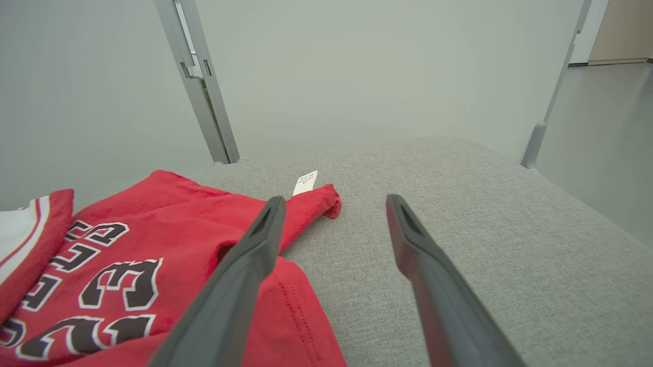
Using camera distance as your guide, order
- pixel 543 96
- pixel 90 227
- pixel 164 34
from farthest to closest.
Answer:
1. pixel 543 96
2. pixel 164 34
3. pixel 90 227

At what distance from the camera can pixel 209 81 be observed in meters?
0.608

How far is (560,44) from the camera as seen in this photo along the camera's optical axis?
65.6 cm

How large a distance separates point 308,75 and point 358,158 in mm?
344

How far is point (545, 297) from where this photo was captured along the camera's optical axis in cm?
18.2

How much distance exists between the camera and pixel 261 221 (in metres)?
0.090

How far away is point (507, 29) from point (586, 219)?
60.3 centimetres

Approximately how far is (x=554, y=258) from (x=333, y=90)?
1.863 ft

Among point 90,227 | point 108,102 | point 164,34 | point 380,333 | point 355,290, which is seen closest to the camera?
point 380,333

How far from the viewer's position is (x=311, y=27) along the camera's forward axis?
1.890 feet

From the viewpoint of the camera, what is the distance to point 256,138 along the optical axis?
69.8cm

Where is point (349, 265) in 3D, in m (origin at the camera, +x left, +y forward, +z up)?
(-0.020, 0.215, -0.072)

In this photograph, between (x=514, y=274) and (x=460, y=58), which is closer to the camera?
(x=514, y=274)

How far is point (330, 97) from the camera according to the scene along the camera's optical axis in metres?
0.664

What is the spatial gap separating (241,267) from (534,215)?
306mm

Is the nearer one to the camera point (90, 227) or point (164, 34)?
point (90, 227)

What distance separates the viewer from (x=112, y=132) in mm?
635

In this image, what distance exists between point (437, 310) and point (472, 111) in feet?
2.681

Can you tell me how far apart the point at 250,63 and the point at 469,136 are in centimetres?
66.3

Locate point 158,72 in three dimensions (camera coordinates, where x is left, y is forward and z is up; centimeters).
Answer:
(39.3, 58.1, 25.9)

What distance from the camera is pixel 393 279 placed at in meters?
0.203

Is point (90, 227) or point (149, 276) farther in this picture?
point (90, 227)

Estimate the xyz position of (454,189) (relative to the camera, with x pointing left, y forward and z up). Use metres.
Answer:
(-0.154, 0.302, -0.008)
